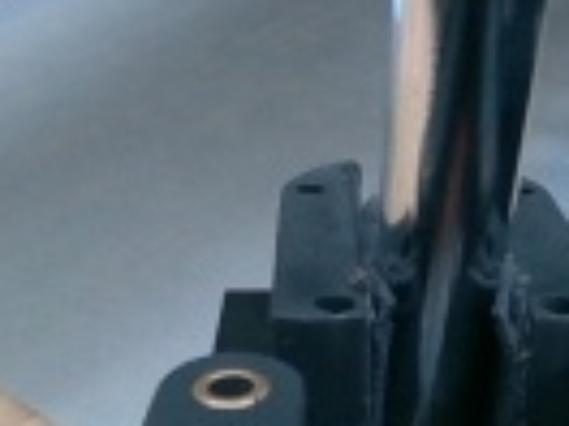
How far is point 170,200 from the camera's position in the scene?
258 millimetres

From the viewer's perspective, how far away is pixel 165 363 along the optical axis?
214 mm

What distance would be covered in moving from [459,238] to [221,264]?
159 mm

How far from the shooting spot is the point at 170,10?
1.112 ft

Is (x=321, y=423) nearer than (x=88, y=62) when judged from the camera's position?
Yes

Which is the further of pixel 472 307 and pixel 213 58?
pixel 213 58

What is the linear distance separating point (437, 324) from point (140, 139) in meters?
0.205

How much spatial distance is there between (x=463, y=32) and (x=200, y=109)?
221mm

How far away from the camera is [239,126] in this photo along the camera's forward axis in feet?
0.932

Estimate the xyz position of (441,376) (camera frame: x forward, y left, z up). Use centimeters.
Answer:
(8.6, -1.5, -1.5)

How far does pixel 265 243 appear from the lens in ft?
0.803

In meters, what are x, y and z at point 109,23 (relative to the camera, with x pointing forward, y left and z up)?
(0.334, 0.062, 0.068)

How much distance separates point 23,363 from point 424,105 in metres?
0.159

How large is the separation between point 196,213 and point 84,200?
0.032m

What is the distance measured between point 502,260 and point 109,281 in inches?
6.34

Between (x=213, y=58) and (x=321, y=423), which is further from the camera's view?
(x=213, y=58)

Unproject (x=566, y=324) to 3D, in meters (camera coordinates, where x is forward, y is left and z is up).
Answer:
(0.078, -0.024, -0.009)

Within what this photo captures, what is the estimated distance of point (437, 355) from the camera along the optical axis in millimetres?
86

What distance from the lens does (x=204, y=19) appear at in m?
0.335

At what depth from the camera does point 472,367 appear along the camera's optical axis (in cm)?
8.7

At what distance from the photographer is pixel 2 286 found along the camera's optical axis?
0.232 meters
